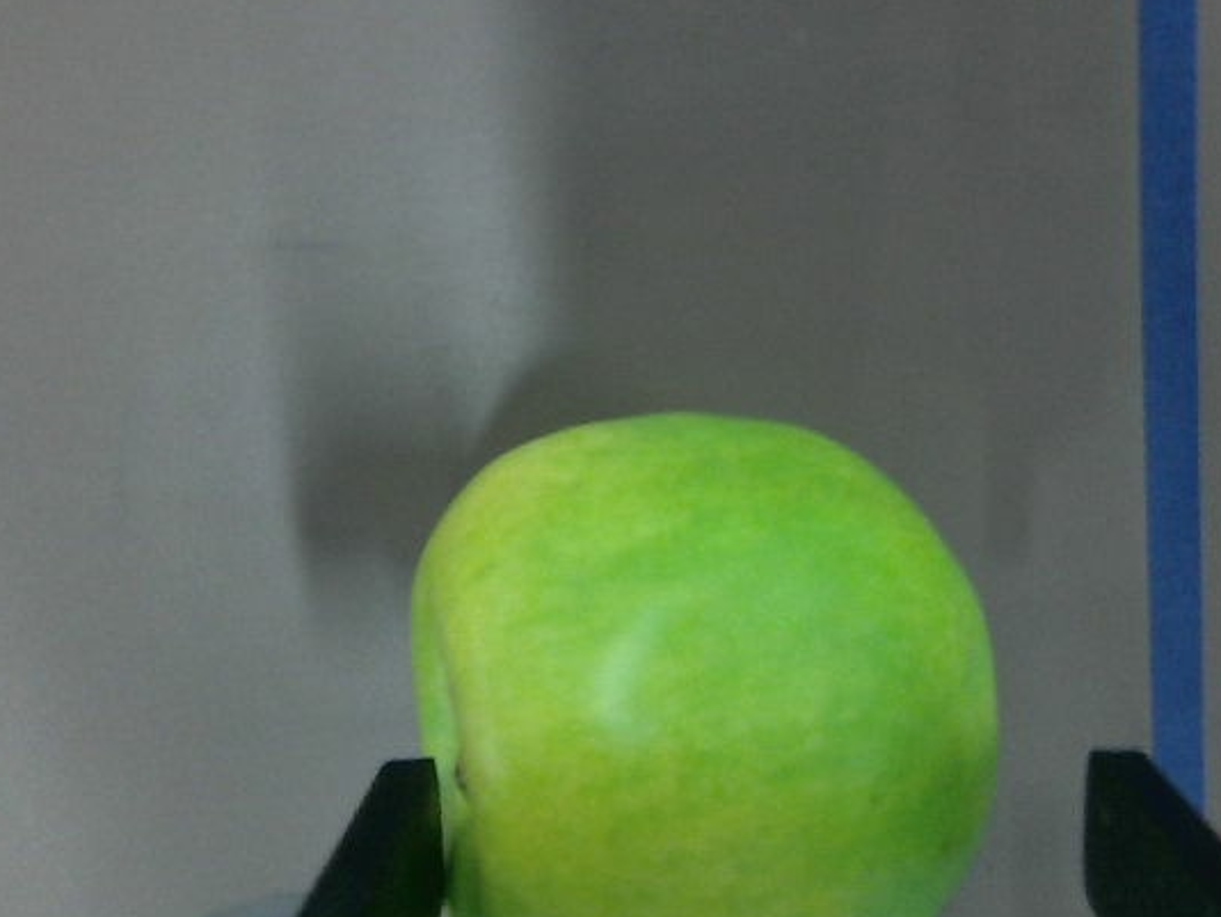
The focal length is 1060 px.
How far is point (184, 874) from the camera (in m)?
0.189
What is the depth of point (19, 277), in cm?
16.7
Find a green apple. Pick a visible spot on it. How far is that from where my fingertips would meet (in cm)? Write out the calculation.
Where the fingertips would meet: pixel (756, 777), depth ≈ 16.0 cm
Green apple: pixel (705, 662), depth ≈ 13.9 cm
Forward = object depth - fingertip depth = 13.9 - 16.0 = -2.1 cm
Right of the fingertips ≈ -0.8 cm
Down from the fingertips ≈ -2.3 cm
Total distance = √(forward² + right² + down²) = √((-2.1)² + (-0.8)² + (-2.3)²) = 3.2 cm
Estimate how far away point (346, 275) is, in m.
0.171
